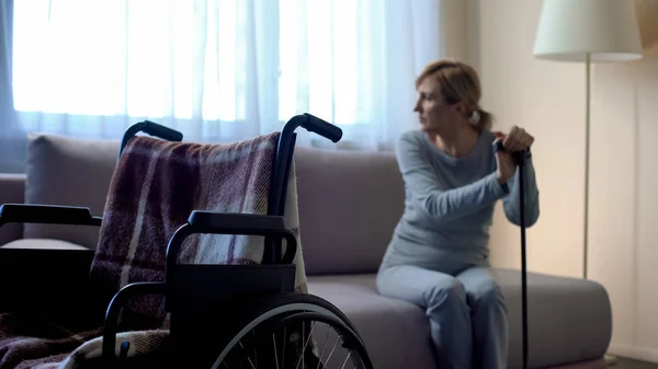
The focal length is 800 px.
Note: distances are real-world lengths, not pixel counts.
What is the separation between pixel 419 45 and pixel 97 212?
1561 mm

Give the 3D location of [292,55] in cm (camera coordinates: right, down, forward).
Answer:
(-13, -47, 291)

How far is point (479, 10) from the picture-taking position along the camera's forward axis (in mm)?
3479

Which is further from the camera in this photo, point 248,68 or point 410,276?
point 248,68

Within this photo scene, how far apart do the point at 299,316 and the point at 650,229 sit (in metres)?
2.03

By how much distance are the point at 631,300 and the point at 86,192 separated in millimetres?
1937

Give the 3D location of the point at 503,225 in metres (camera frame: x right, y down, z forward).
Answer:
(0.75, 0.17, 3.42)

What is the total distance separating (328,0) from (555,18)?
0.83 metres

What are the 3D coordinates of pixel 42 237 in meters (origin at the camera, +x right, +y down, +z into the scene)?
(-0.78, 0.14, 2.17)

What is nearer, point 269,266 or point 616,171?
point 269,266

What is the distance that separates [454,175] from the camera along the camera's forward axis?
7.60 ft

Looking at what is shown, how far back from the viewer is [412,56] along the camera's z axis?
10.4 ft

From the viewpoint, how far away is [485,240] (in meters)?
2.29

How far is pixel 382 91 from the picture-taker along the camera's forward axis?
312 cm

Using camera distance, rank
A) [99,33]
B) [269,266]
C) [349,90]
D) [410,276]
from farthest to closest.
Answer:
[349,90], [99,33], [410,276], [269,266]

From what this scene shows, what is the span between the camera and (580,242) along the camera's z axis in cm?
307

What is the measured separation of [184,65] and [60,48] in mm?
398

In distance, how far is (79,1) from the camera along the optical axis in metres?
2.50

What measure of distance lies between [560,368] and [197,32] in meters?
1.56

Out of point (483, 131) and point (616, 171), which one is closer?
point (483, 131)

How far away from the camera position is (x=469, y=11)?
3.51m

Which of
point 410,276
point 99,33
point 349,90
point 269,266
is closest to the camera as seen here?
point 269,266

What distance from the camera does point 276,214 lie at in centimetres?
137
